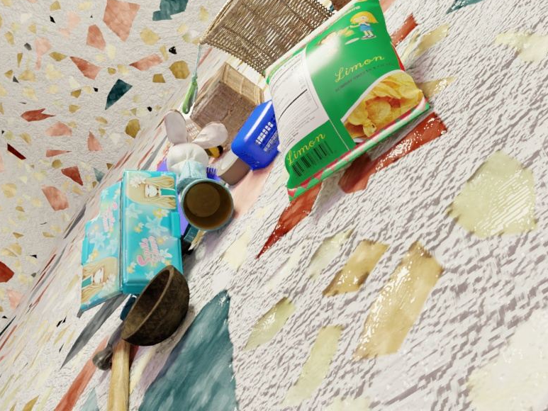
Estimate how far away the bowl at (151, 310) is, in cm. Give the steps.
Opposite edges: (182, 273), (130, 343)
True span parallel to the image plane ≈ 12.3 cm
Apparent span = √((182 − 130)² + (343 − 273)²) = 87 px
Focal length ≈ 650 px
Distance from the camera = focal length × true span / apparent span = 650 × 12.3 / 87 = 91.9 cm
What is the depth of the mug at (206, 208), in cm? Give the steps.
Opposite edges: (180, 205), (233, 205)
True span parallel to the image plane ≈ 8.7 cm
Apparent span = 233 − 180 = 53 px
Distance from the camera = focal length × true span / apparent span = 650 × 8.7 / 53 = 106.7 cm
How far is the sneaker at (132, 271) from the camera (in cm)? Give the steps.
Opposite edges: (81, 268), (182, 268)
True span parallel to the image plane ≈ 17.9 cm
Apparent span = 182 − 81 = 101 px
Distance from the camera = focal length × true span / apparent span = 650 × 17.9 / 101 = 115.2 cm
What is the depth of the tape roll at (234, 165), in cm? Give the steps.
Opposite edges: (219, 156), (242, 179)
True span parallel to the image plane ≈ 5.8 cm
Apparent span = √((242 − 219)² + (179 − 156)²) = 33 px
Distance from the camera = focal length × true span / apparent span = 650 × 5.8 / 33 = 114.2 cm
